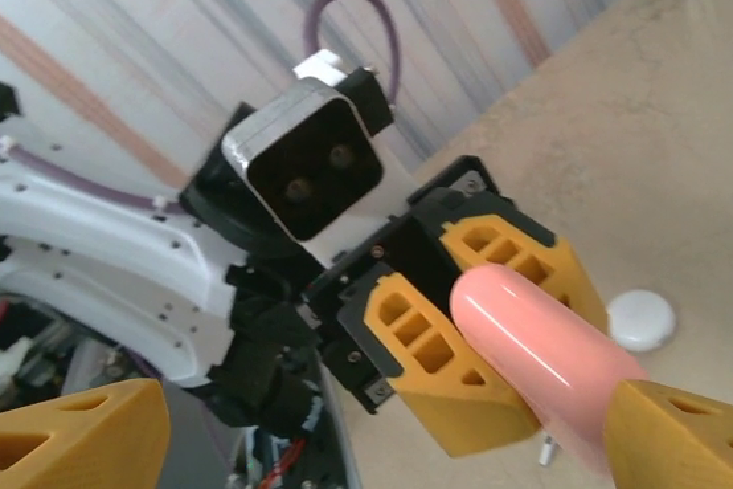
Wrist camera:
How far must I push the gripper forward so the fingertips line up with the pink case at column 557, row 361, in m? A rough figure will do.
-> 0.02 m
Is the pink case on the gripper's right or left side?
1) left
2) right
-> 2
